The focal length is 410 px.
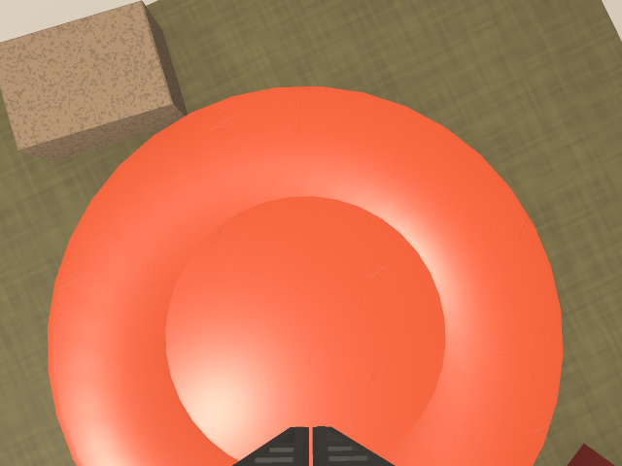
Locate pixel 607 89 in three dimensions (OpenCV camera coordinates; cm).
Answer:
(15.2, -7.4, 21.1)

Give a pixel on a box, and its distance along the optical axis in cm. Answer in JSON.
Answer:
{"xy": [89, 83], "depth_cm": 18.3}

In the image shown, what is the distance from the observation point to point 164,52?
0.199 metres

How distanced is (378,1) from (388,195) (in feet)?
0.334

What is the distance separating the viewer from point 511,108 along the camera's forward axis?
21.1 centimetres

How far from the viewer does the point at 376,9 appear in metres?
0.212

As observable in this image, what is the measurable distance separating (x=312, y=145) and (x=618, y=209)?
159 millimetres

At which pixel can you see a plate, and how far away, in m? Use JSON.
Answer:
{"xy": [304, 293], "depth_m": 0.204}

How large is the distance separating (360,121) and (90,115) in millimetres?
122

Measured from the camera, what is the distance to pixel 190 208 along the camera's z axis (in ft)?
0.656

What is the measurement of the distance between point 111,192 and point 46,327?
78 millimetres

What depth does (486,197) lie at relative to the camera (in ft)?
0.642

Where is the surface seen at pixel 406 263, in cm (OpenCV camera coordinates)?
(4.8, 1.5, 20.5)

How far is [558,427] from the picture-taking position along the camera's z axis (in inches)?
8.13

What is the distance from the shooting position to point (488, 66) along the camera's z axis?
212 mm

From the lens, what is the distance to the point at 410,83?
21.1cm
